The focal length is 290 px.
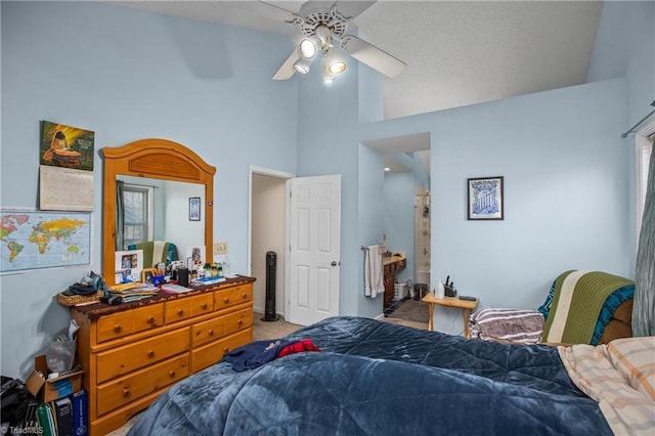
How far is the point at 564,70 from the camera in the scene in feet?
12.1

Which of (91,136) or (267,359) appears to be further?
(91,136)

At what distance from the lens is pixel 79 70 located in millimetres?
2203

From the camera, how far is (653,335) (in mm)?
1404

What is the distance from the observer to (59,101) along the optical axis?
2.10 m

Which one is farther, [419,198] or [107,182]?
[419,198]

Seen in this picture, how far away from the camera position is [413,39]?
3.62 meters

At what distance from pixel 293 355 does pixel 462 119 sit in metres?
3.09

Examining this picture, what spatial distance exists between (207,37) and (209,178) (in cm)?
150

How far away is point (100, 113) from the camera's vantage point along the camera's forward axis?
2316 millimetres

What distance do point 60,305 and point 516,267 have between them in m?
3.90

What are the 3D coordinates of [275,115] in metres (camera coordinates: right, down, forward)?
(-0.71, -1.41, 3.98)

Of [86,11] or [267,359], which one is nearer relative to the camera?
[267,359]

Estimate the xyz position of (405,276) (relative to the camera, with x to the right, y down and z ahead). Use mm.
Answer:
(1647, 1238, 6109)

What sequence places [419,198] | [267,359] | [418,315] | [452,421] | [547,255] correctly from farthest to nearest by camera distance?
[419,198] > [418,315] > [547,255] > [267,359] > [452,421]

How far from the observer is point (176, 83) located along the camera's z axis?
284 cm

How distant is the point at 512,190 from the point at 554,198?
1.14 ft

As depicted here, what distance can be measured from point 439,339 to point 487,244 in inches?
68.6

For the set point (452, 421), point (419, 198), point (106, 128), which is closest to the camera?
point (452, 421)

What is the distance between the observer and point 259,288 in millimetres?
4590

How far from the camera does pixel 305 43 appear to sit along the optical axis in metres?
1.94

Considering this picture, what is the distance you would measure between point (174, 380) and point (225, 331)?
55 centimetres

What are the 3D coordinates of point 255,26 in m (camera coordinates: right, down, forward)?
(-0.86, -2.28, 3.45)
